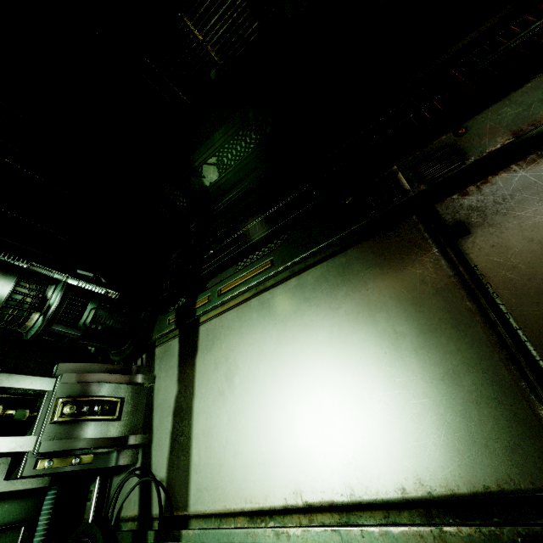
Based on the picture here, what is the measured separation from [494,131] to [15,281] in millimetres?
3532

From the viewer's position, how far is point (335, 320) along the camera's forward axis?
1.72m

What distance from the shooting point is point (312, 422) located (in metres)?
1.55

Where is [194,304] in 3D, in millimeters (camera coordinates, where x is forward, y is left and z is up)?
(2678, 757, -322)

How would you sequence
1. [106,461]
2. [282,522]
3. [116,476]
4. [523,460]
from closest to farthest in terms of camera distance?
[523,460]
[282,522]
[106,461]
[116,476]

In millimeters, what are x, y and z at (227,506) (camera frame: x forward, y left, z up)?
(1658, 267, -1433)

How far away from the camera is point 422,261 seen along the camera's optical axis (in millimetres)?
1533

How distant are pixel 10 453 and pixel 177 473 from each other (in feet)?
4.16

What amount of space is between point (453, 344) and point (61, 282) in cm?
301

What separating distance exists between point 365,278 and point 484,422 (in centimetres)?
87

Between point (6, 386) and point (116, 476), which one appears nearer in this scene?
point (6, 386)

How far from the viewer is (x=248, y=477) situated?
165 centimetres

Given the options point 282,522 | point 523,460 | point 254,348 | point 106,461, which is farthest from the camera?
point 106,461

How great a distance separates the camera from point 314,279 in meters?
1.95

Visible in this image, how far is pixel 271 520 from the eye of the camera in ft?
4.82

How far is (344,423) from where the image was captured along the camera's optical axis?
1442mm

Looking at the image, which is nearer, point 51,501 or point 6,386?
point 6,386

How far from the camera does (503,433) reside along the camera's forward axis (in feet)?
3.51

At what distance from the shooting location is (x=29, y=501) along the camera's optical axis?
2.30 m

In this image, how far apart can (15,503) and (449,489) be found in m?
3.22

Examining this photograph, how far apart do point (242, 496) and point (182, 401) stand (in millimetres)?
903

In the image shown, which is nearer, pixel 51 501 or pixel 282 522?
pixel 282 522

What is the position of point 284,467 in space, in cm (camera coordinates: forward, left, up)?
(154, -7, -111)
